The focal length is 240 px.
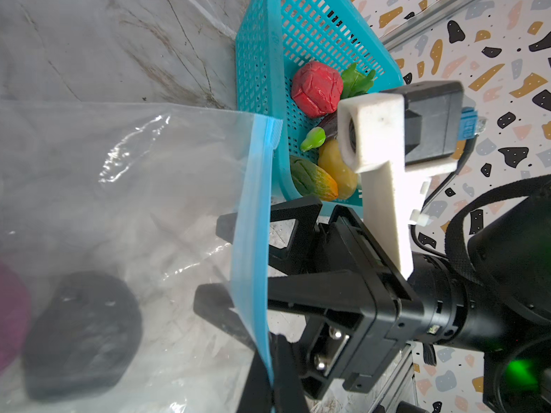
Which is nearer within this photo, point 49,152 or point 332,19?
point 49,152

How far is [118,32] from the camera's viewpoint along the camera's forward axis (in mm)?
215

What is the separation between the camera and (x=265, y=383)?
68 mm

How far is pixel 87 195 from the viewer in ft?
0.60

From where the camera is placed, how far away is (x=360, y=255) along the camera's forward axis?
0.420 feet

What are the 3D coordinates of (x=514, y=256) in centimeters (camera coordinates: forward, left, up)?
(12.5, -12.3, -2.4)

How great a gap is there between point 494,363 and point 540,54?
1.933ft

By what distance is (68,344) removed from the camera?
163 millimetres

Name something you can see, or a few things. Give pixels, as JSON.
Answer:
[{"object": "blue zipper", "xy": [254, 231]}]

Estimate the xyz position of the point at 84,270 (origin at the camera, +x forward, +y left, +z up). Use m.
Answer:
(0.175, 0.145, -0.045)

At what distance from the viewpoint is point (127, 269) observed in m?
0.20

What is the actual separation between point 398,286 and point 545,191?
0.286ft

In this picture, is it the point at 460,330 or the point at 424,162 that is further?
the point at 460,330

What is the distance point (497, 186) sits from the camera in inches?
20.37

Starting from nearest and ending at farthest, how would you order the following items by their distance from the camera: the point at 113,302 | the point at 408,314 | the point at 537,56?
the point at 408,314, the point at 113,302, the point at 537,56

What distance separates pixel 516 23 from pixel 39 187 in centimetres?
76.9

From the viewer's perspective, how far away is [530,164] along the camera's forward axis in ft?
1.59

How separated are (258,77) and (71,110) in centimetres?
16.2
